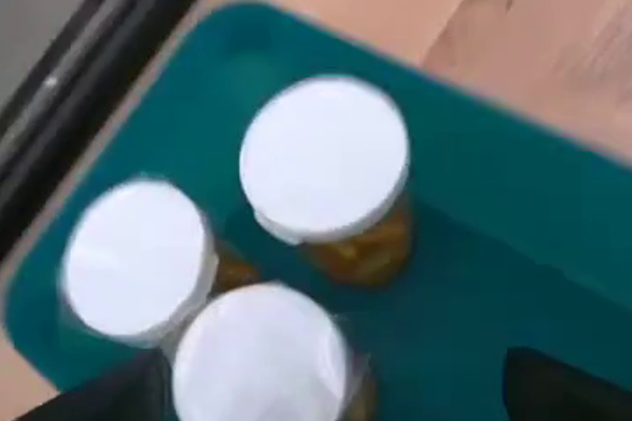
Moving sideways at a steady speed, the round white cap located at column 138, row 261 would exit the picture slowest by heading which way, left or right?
right
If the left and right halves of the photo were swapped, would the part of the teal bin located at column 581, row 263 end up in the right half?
no
